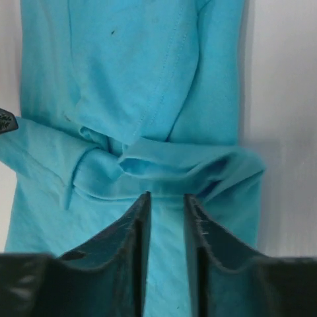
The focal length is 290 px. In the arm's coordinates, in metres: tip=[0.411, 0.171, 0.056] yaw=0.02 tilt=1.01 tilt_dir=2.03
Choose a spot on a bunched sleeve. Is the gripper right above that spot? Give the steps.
Bunched sleeve: pixel (186, 166)
Where the gripper would land: (201, 193)
Offset right in the picture ≈ 0.001 m
Offset up in the picture ≈ 0.018 m
Picture right, in the arm's axes = (cos(yaw), sin(yaw)) = (cos(0.02), sin(0.02)) = (1.000, 0.020)
Picture up, in the arm's axes = (-sin(yaw), cos(yaw)) = (-0.020, 1.000)
Move = offset right · picture right + offset up · picture up = 0.001 · (1.000, 0.020) + 0.018 · (-0.020, 1.000) = (0.001, 0.018) m
Target = tip + move = (0.411, 0.171) + (0.001, 0.018) = (0.412, 0.189) m
Length of the move = √(0.001² + 0.018²) = 0.018 m
Lined up (within 0.02 m)? 0.018 < 0.02, so yes
